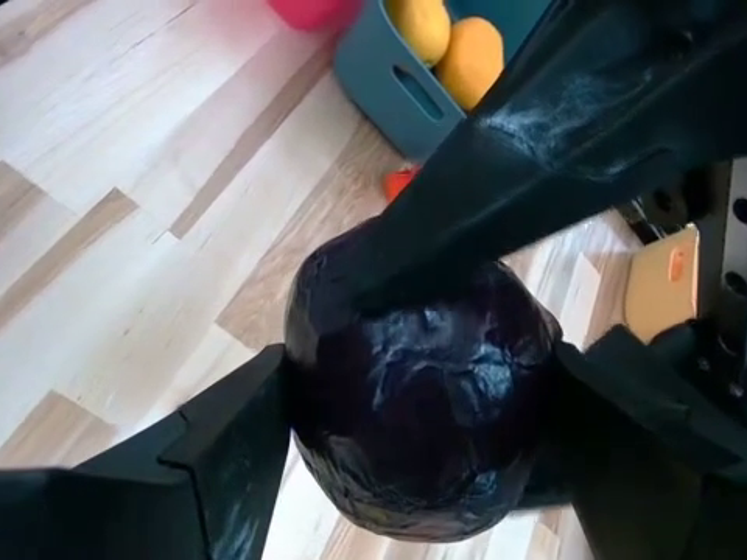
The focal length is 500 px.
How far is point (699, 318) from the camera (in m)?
0.139
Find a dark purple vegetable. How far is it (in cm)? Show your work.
Location: (420, 380)
Opposite edges: (290, 357), (542, 426)
Size in pixels = √((542 − 290)² + (426 − 357)²) = 261 px
True size ≈ 4.8 cm
Depth = focal length × true size / size in pixels = 500 × 4.8 / 261 = 9.2 cm
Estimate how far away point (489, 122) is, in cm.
8.1
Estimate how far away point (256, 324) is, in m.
0.304
